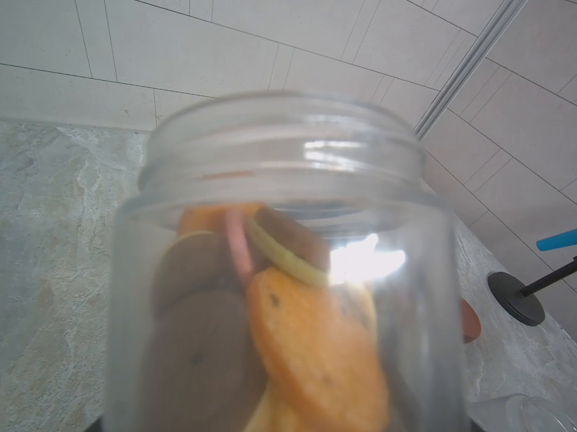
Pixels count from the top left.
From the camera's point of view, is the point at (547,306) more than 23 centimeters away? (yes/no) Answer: yes
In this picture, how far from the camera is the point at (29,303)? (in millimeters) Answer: about 241 millimeters
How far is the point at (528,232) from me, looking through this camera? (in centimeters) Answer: about 60.7 centimeters
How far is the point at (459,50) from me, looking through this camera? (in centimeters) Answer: about 67.4 centimeters
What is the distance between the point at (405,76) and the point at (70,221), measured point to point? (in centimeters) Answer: about 78.3 centimeters
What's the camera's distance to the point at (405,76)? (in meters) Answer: about 0.670 meters
